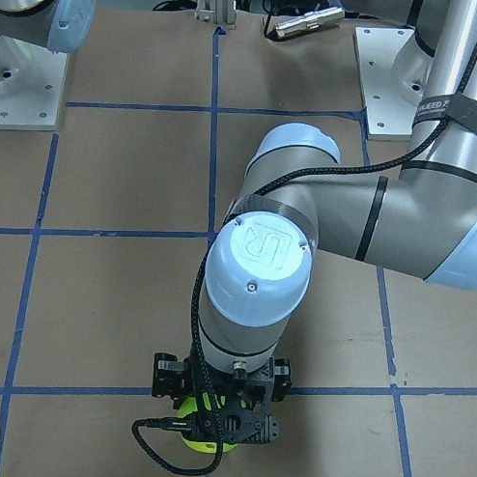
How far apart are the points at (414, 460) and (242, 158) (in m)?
0.513
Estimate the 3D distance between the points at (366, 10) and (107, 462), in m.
0.737
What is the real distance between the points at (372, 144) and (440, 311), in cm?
30.9
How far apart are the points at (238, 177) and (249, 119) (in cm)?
12.2
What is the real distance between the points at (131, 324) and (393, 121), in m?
0.532
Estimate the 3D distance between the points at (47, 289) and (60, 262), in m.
0.047
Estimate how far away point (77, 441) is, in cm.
81.4
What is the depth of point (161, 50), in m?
1.155
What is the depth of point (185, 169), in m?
1.027
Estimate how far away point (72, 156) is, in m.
1.032
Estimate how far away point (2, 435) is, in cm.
80.8
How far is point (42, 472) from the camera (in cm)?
79.6
